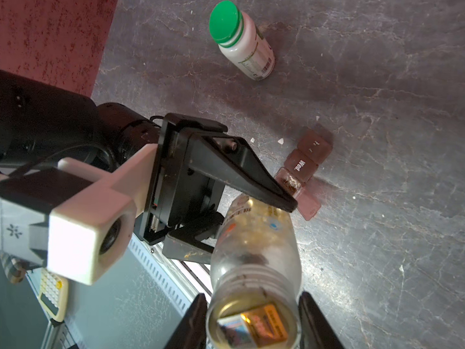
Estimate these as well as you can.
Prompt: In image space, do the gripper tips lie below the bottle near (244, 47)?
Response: Yes.

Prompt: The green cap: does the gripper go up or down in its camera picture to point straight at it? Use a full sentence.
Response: As shown by the wrist cam, the gripper reaches the green cap in aim by moving up.

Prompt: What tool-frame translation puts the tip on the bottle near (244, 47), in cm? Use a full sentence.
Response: My fingers reach the bottle near (244, 47) once I move 0.1 cm left, 10.8 cm up and 24.0 cm forward.

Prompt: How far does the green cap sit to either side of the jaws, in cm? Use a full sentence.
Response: The lateral shift required before the jaws line up with the green cap is 2.2 cm left.

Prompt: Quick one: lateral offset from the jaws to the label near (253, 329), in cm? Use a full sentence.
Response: The side offset from the fingertips to the label near (253, 329) works out to 0.3 cm right.

